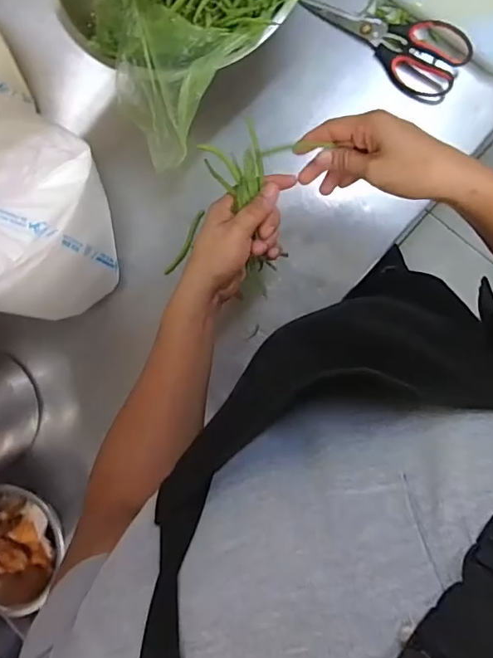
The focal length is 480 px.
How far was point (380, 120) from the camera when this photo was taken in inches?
15.58

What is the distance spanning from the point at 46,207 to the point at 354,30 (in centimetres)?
45.9

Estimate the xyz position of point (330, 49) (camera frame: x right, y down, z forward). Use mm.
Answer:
(117, -385, 605)

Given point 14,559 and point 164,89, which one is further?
point 14,559

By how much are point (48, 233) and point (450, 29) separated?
546 millimetres

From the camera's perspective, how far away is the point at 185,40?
0.47 meters

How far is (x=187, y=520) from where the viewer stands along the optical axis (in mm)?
266

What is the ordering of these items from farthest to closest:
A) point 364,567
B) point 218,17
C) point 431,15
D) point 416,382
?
1. point 431,15
2. point 218,17
3. point 416,382
4. point 364,567

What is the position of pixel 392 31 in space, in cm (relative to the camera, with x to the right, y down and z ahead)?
(19.2, -39.1, 57.8)

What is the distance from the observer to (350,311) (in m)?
0.47

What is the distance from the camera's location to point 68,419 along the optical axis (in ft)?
2.41

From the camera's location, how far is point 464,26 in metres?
0.55

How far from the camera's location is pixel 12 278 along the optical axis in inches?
19.60

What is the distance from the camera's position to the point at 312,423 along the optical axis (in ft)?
1.01

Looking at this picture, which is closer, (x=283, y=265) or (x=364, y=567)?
(x=364, y=567)

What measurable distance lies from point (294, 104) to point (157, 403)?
0.46 metres

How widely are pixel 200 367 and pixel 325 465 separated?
0.24 meters

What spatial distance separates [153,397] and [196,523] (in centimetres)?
20.3

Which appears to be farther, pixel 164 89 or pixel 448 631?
pixel 164 89

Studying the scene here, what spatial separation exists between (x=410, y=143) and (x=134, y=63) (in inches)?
12.80

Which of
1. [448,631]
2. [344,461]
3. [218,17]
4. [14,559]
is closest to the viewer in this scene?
[448,631]

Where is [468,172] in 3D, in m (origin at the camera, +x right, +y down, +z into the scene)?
(0.178, -0.128, 0.377)

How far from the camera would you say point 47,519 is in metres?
0.67
